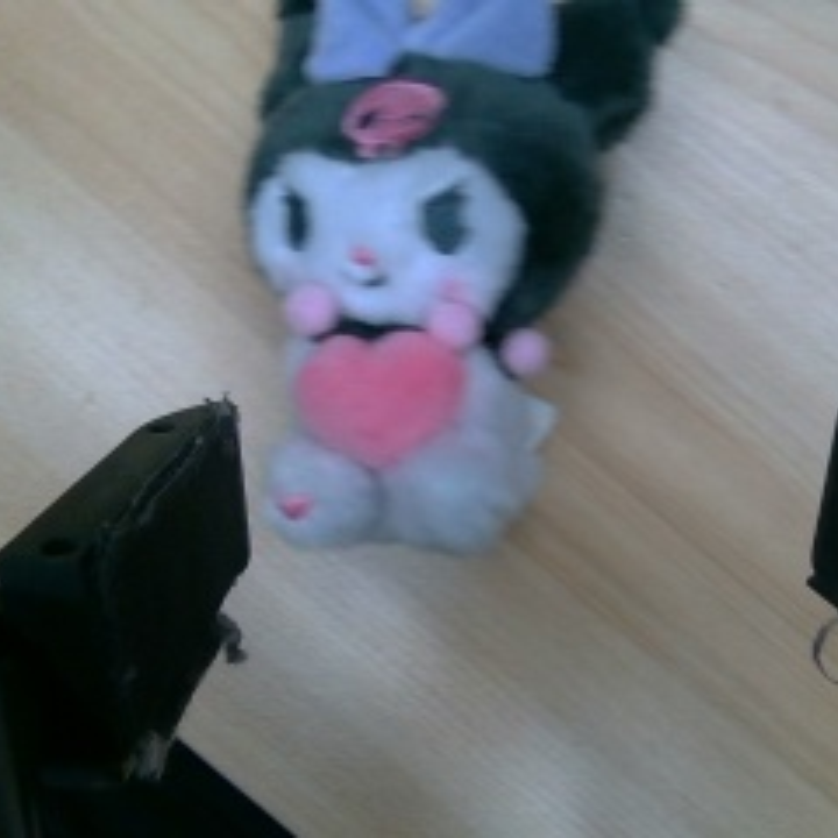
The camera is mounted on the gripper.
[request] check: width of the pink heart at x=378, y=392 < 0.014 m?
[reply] No.
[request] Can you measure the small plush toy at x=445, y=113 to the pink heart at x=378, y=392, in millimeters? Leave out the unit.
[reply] 51
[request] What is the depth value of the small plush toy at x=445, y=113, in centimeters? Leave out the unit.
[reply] 13.5
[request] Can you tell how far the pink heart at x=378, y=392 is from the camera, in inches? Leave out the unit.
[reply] 5.3
